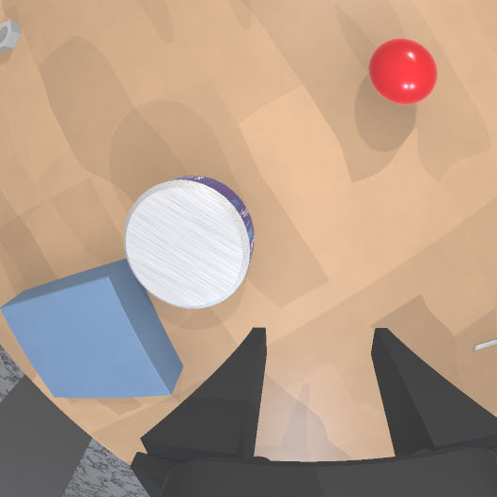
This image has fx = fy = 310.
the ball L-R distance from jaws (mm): right: 46
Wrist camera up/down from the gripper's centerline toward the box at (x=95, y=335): down
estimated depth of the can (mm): 175
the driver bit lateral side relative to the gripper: right
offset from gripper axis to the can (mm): left: 75, then up: 28
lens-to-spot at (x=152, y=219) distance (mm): 170
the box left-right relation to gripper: left
